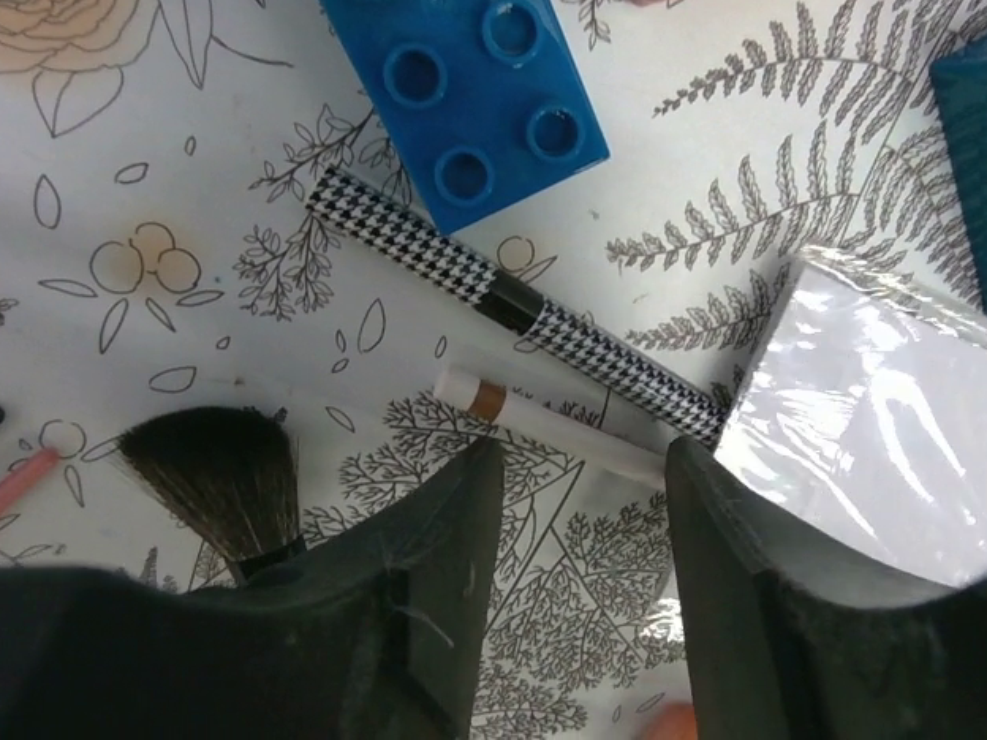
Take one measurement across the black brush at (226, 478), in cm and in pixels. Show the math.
Physical span: about 2.5 cm
Endpoints: (182, 521), (282, 426)
Span in pixels = sqrt((282 - 182)^2 + (521 - 426)^2) = 138 px
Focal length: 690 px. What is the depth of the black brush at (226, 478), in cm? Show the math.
Distance from the camera = focal length * physical span / span in pixels = 690 * 2.5 / 138 = 12.5 cm
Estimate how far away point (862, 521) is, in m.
0.18
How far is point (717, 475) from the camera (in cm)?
11.7
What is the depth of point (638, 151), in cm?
13.5
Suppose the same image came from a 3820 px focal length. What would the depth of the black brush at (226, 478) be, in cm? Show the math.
Distance from the camera = focal length * physical span / span in pixels = 3820 * 2.5 / 138 = 69.2 cm
